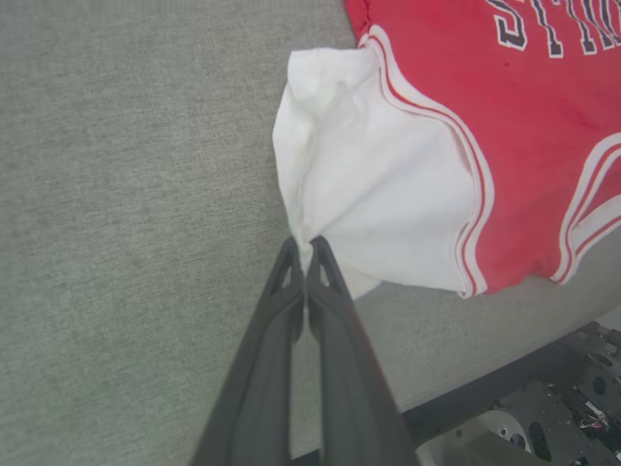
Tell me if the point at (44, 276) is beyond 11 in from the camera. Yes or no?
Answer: No.
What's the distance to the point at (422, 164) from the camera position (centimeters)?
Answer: 16.1 cm.
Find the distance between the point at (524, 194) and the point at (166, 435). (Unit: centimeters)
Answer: 22.6 cm.
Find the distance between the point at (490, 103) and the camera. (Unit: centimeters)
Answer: 18.5 cm.
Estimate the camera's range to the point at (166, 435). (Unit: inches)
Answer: 5.8 in.
